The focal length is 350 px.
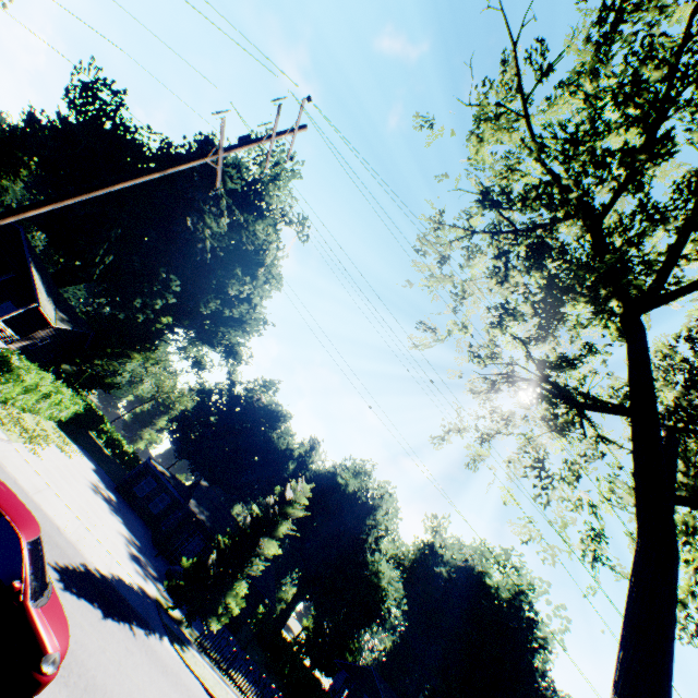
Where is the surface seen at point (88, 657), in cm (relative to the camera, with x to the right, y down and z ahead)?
(-647, 766, 868)

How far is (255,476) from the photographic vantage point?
180 ft

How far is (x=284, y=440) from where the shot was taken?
5738 centimetres

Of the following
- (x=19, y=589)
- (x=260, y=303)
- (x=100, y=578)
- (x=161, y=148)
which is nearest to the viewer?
(x=19, y=589)

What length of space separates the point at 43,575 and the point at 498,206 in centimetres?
1466

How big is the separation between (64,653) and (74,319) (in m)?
34.4

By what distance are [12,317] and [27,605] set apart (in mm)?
31772

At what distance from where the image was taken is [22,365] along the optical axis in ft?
55.6

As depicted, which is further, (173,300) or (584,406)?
(173,300)

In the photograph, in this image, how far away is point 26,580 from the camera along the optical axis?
578 cm

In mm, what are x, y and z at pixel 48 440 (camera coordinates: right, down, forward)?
(-18645, 5651, 21656)

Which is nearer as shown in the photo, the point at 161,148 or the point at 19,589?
the point at 19,589

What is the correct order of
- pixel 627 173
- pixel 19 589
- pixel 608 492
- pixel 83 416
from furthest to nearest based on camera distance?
pixel 83 416 → pixel 608 492 → pixel 627 173 → pixel 19 589

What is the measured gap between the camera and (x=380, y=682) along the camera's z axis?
37.6m

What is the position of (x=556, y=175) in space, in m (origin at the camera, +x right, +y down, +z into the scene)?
(6.37, -5.33, 10.70)

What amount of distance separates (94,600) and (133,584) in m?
5.45

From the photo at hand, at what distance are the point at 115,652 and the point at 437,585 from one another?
217ft

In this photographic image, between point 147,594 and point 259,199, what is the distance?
3701 cm

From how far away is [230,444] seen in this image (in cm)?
5459

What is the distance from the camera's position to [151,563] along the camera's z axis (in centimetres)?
2189

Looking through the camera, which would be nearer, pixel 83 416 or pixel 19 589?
pixel 19 589

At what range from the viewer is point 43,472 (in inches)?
646

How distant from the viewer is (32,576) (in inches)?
233
